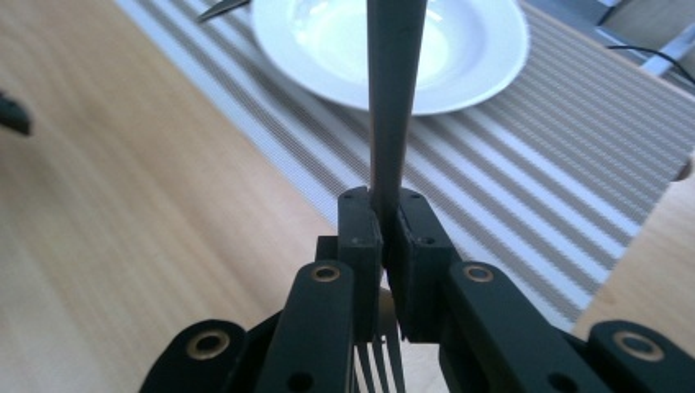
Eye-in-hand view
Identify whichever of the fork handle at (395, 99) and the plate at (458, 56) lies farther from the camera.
the plate

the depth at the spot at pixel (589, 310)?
20.4 centimeters

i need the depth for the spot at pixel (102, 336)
18.4 centimeters

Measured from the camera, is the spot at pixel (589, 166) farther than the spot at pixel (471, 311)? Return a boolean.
true

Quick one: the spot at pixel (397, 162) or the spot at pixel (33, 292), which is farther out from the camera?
the spot at pixel (33, 292)

